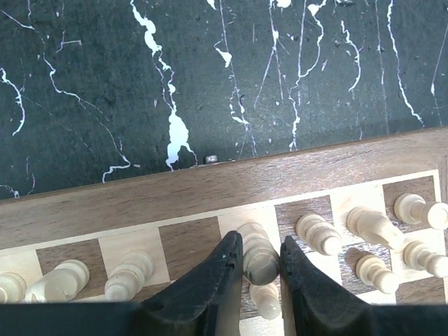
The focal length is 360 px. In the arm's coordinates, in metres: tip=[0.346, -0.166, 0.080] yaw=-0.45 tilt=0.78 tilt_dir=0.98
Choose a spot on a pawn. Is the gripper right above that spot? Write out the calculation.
Pawn: pixel (432, 213)
Spot straight below the gripper: (260, 242)
Gap right in the image ~ 0.084 m
Gap up in the image ~ 0.010 m
Image right, in the arm's axes = (cos(yaw), sin(yaw)) = (cos(-0.45), sin(-0.45)) = (0.900, -0.435)
Image up, in the arm's axes = (-sin(yaw), cos(yaw)) = (0.435, 0.900)
Move = gap right * image right + gap up * image up = 0.084 * (0.900, -0.435) + 0.010 * (0.435, 0.900) = (0.080, -0.028) m
Target = tip + move = (0.346, -0.166) + (0.080, -0.028) = (0.426, -0.194) m
Distance to move = sqrt(0.080**2 + (-0.028)**2) = 0.085 m
Lined up (within 0.02 m)? 0.085 >= 0.02, so no
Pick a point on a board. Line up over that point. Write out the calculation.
Board: pixel (163, 213)
Spot straight below the gripper: (260, 242)
Gap right in the image ~ -0.045 m
Gap up in the image ~ 0.007 m
Image right, in the arm's axes = (cos(yaw), sin(yaw)) = (cos(-0.45), sin(-0.45)) = (0.900, -0.435)
Image up, in the arm's axes = (-sin(yaw), cos(yaw)) = (0.435, 0.900)
Move = gap right * image right + gap up * image up = -0.045 * (0.900, -0.435) + 0.007 * (0.435, 0.900) = (-0.037, 0.026) m
Target = tip + move = (0.346, -0.166) + (-0.037, 0.026) = (0.309, -0.140) m
Distance to move = sqrt((-0.037)**2 + 0.026**2) = 0.045 m
Lined up already (within 0.02 m)? 0.045 >= 0.02, so no
